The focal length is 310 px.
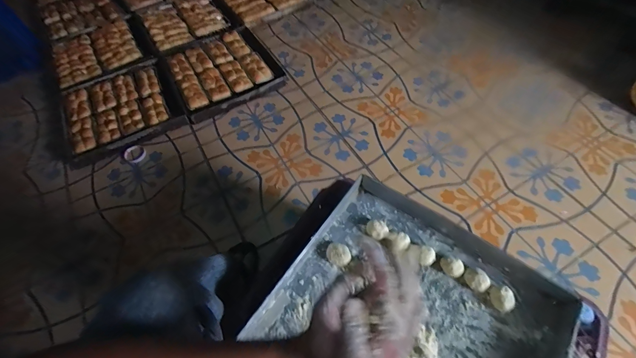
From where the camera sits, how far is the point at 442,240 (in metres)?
0.691

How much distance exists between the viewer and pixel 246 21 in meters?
1.582

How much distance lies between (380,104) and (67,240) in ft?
4.189

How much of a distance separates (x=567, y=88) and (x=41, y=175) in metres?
2.250

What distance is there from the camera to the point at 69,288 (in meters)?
0.992

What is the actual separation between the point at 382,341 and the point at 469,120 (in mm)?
1182

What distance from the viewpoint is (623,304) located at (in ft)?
2.946

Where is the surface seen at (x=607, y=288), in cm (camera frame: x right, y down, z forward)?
(80.6, 30.4, 91.9)

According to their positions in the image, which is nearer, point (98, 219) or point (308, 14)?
point (98, 219)

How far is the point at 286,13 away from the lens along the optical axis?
5.296 ft

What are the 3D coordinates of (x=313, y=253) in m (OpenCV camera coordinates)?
(-0.012, 0.162, 0.678)

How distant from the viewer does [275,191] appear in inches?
42.83

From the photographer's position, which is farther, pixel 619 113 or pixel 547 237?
pixel 619 113

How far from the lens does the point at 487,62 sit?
1573mm

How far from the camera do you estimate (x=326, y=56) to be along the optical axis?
1480 mm

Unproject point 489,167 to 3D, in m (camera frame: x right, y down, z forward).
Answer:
(0.586, -0.042, 1.096)

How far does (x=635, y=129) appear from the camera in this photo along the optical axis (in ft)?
4.087

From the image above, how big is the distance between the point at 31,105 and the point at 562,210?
98.46 inches

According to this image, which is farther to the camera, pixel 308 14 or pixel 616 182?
pixel 308 14

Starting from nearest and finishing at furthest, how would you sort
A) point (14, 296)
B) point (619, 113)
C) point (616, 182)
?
point (14, 296)
point (616, 182)
point (619, 113)

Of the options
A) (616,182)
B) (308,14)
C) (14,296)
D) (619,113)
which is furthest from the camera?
(308,14)

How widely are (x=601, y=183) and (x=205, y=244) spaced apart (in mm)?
1340

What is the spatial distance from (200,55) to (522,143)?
1380mm
